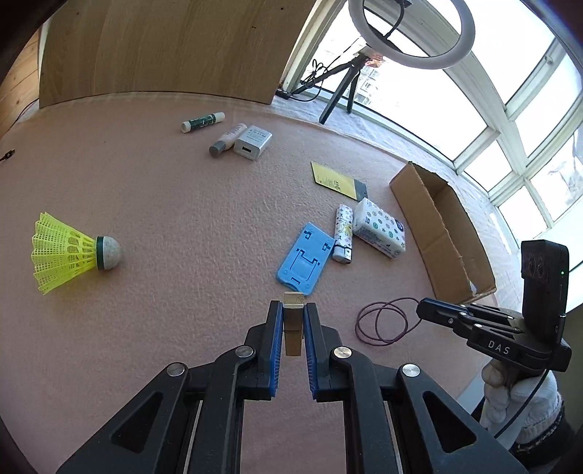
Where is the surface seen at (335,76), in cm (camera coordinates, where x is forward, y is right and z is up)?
(48.0, 11.9, 47.9)

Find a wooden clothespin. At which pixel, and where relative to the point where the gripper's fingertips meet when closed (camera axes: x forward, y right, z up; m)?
(293, 321), offset (-0.009, 0.001, -0.006)

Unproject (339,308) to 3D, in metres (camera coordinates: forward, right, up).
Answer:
(0.215, 0.046, -0.059)

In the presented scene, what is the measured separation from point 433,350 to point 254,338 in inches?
10.67

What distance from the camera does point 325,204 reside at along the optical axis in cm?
28.3

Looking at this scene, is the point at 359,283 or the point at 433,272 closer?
the point at 359,283

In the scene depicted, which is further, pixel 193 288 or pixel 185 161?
pixel 185 161

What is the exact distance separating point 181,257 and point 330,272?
5.81 inches

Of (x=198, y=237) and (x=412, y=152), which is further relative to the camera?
(x=412, y=152)

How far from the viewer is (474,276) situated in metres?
0.34

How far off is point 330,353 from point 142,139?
12.33 inches

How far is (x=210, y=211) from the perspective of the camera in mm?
211

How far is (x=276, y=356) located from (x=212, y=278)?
118 millimetres

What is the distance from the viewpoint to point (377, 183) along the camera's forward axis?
14.69 inches

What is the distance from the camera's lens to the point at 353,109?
542mm

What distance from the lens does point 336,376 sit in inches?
2.83

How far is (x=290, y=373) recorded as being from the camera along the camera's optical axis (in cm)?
16.5

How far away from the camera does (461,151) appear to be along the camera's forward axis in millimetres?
776
